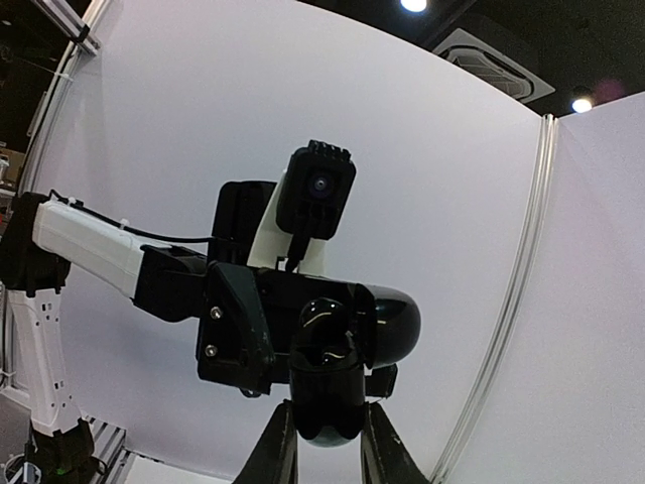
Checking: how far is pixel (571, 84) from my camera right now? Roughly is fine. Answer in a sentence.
The camera is 1.99 m from pixel (571, 84).
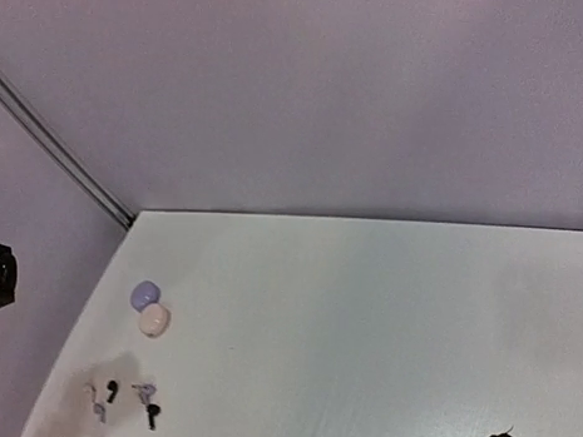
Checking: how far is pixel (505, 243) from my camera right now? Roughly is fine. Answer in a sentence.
The camera is 0.43 m from pixel (505, 243).
